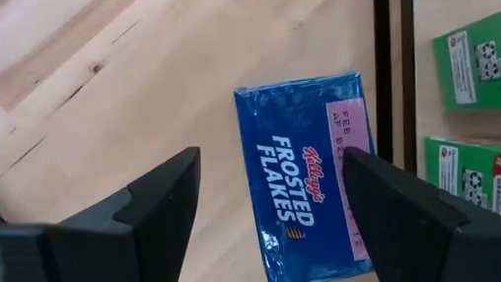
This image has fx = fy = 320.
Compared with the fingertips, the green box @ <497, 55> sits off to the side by 102 mm to the right.
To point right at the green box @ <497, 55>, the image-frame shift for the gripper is up.
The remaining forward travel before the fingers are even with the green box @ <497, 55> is 45 mm.
